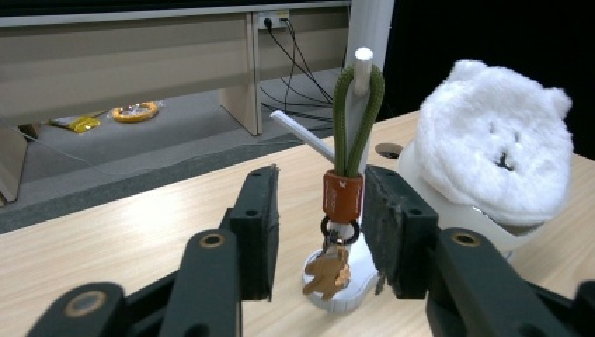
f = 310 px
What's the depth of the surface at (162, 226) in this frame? 32.9 cm
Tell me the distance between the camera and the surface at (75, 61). 115.0 cm
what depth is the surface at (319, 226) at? 33.8 cm
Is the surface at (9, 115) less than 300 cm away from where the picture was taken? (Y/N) Y
